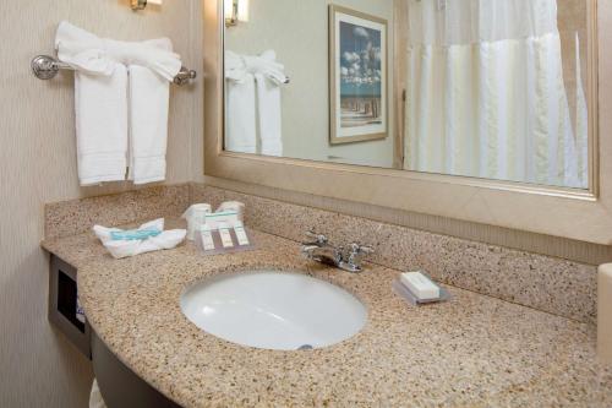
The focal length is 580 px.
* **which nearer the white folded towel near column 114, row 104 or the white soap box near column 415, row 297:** white soap box
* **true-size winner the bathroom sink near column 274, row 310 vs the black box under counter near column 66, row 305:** bathroom sink
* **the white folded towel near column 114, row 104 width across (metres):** 0.25
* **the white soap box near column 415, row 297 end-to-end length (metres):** 0.12
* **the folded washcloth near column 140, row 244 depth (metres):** 1.46
